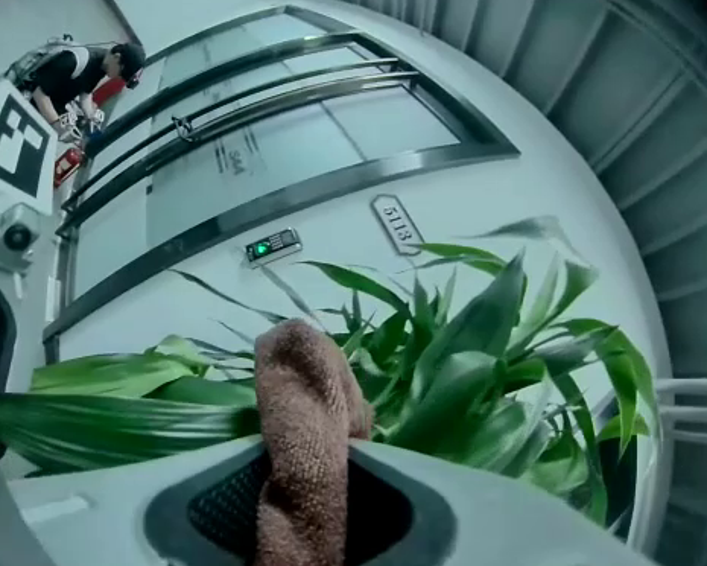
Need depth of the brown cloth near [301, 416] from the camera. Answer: around 0.075 meters
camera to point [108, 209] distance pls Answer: around 0.918 meters
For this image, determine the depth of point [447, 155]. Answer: around 0.956 meters
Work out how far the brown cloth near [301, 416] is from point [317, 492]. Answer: around 0.030 meters
